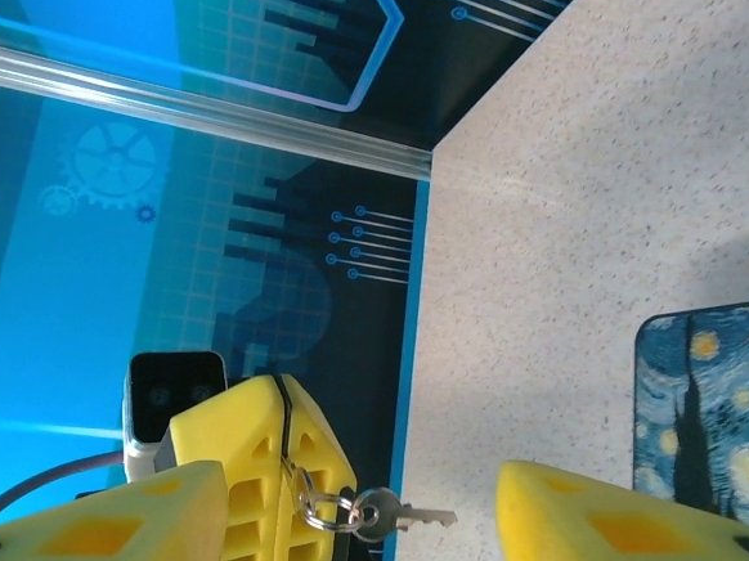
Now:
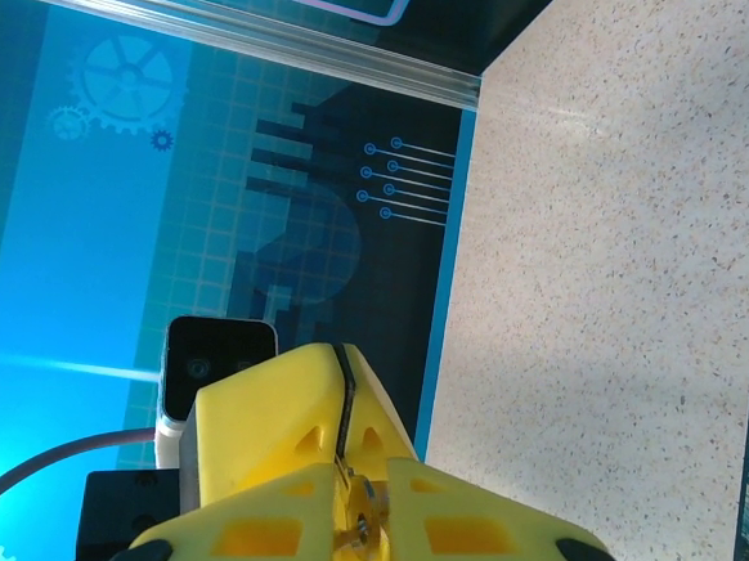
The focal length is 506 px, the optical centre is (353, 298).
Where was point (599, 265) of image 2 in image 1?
[536, 312]
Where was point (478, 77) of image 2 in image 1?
[430, 153]
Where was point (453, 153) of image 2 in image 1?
[412, 218]
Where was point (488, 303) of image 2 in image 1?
[448, 350]
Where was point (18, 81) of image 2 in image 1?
[13, 164]
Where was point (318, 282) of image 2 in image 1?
[293, 339]
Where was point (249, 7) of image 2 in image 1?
[225, 97]
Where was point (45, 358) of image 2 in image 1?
[30, 422]
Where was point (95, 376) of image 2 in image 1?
[80, 437]
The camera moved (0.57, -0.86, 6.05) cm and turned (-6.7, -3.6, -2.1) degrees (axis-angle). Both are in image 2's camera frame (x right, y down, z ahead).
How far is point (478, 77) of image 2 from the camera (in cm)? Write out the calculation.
Match in image 1: (430, 153)
Lens distortion: small
With the camera's turn undone = (430, 153) rotated by (6.7, 3.6, 2.1) degrees = (474, 88)
Shift in y = 88 - 77 = 11 px
Pixels from centre = 88 - 298 = -210 px
Depth = (focal length * move down - pixels from centre * move ahead) / shift = (506 * (-0.86) - (-210) * 6.05) / 11 = (-435.16 - (-1270.5)) / 11 = 835.34 / 11 = 75.9 cm
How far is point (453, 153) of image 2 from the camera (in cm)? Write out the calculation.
Match in image 1: (412, 218)
Lens distortion: small
With the camera's turn undone = (412, 218) rotated by (6.7, 3.6, 2.1) degrees = (451, 158)
Shift in y = 158 - 153 = 5 px, too small to triangulate
Depth ~ 79.2 cm
